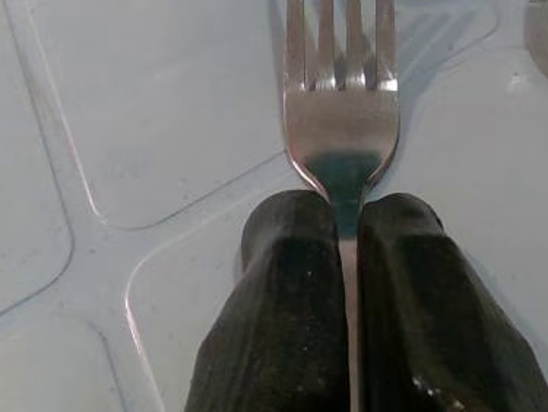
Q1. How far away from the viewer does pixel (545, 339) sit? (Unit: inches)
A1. 3.6 inches

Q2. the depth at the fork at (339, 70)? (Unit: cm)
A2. 13.2 centimeters

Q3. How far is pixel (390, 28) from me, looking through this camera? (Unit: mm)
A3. 135 millimeters

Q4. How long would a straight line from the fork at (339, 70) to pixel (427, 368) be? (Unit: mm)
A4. 85 millimeters

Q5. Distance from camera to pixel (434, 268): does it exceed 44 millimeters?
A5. yes

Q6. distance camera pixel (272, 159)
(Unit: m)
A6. 0.116 meters

